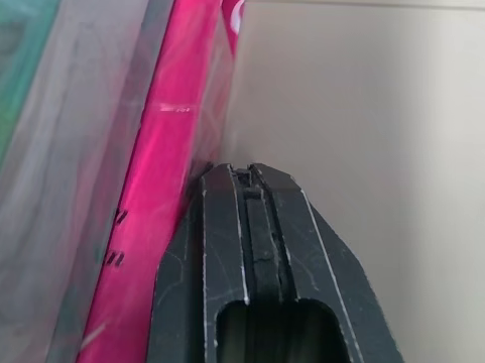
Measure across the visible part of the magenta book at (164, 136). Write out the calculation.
Real span ≈ 1.2 cm
Edges: (140, 131), (194, 143)
Span in pixels = sqrt((194 - 140)^2 + (143 - 131)^2) = 55 px
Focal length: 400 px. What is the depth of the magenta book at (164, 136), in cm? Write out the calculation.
Distance = focal length * real span / span in pixels = 400 * 1.2 / 55 = 8.7 cm
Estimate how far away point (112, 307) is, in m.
0.072
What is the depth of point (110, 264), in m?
0.075
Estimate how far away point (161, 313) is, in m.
0.056
